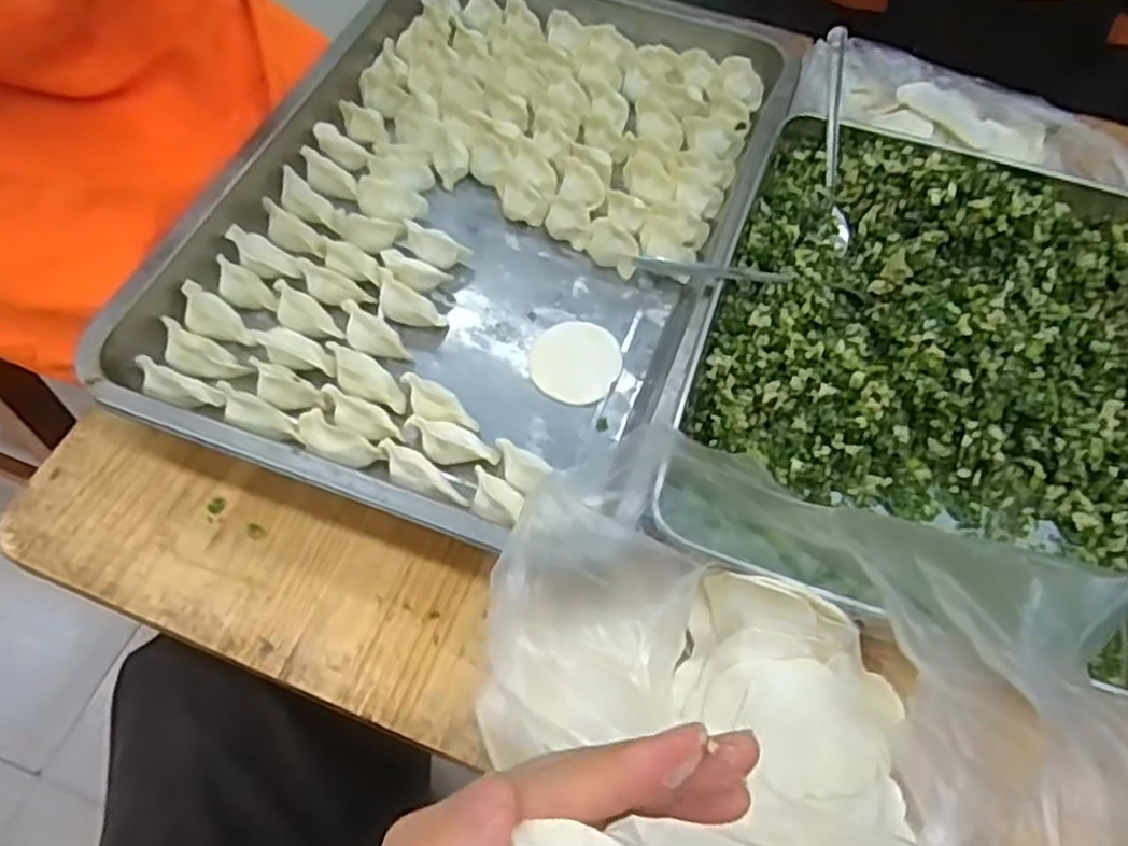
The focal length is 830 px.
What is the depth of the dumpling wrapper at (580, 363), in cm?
53.0
